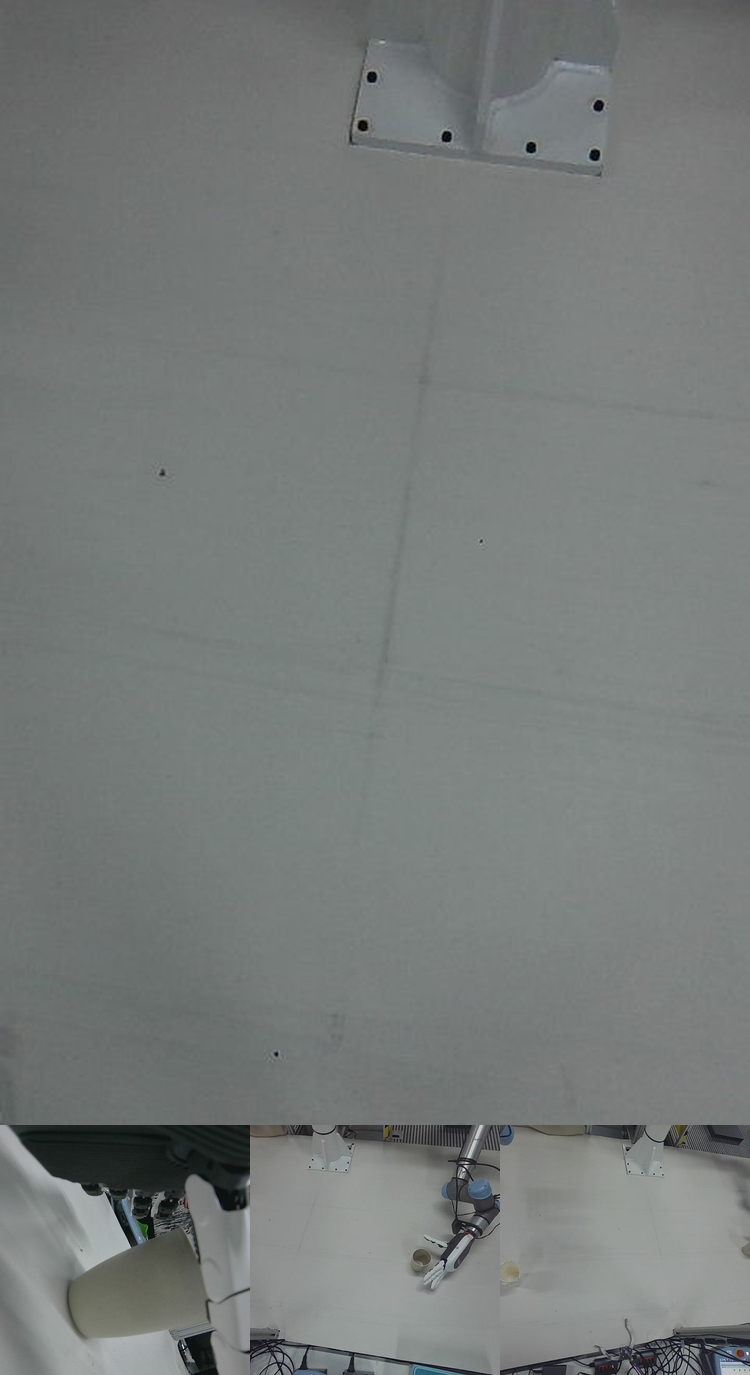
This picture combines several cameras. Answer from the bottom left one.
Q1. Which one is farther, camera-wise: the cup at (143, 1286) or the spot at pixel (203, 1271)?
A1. cup at (143, 1286)

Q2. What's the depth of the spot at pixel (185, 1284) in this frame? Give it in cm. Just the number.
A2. 15.8

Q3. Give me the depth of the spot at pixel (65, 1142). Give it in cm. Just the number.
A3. 7.9

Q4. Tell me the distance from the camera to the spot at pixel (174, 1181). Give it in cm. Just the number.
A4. 9.2

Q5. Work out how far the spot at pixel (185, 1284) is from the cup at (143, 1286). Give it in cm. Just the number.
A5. 2.8

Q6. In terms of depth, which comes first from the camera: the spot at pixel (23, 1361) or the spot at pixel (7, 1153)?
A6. spot at pixel (23, 1361)

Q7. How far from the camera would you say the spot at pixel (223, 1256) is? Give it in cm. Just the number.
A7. 8.7

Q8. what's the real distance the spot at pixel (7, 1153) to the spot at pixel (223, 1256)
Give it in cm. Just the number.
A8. 18.0

